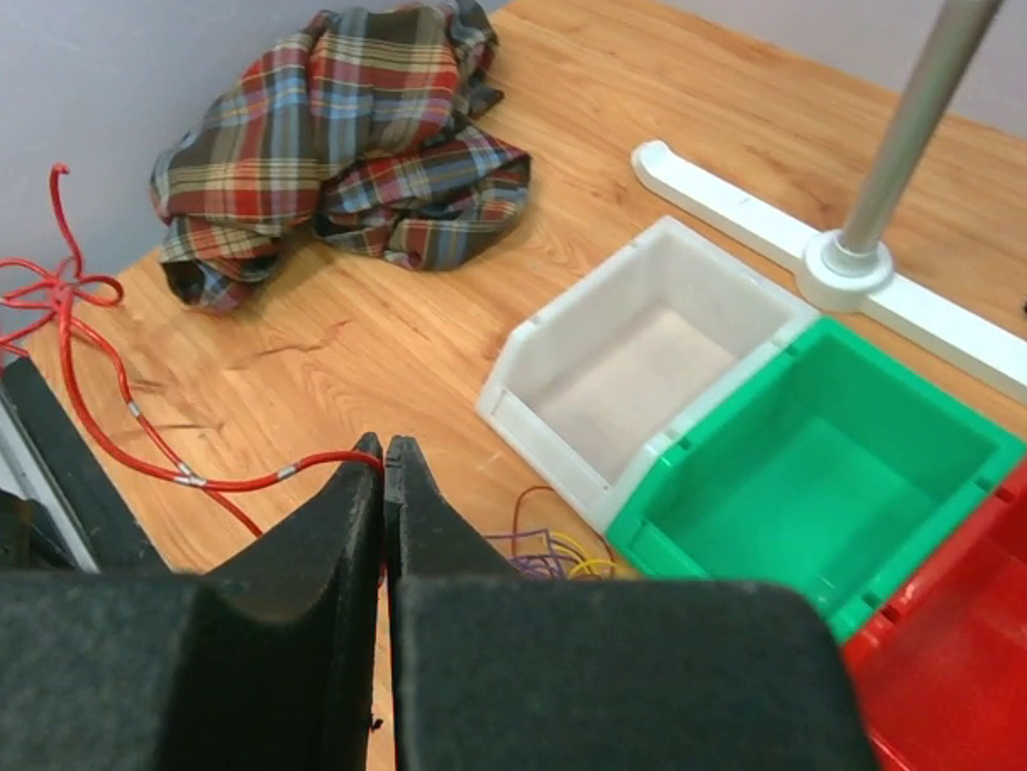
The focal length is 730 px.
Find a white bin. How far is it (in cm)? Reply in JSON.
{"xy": [632, 354], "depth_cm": 52.7}
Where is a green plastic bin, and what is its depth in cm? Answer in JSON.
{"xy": [822, 482], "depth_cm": 45.2}
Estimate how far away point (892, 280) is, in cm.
50.0
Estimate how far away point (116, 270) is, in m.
0.726
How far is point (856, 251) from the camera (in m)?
0.489
